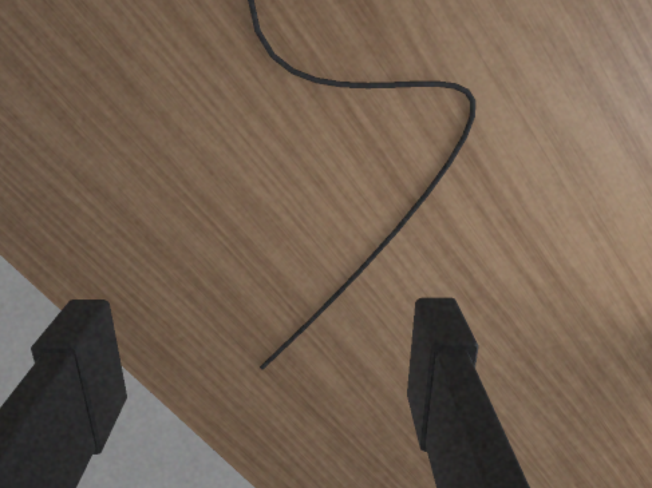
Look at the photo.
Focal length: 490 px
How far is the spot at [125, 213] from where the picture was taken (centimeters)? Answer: 40.9
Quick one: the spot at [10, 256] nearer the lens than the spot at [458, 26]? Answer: No
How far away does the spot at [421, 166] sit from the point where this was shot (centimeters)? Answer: 39.4
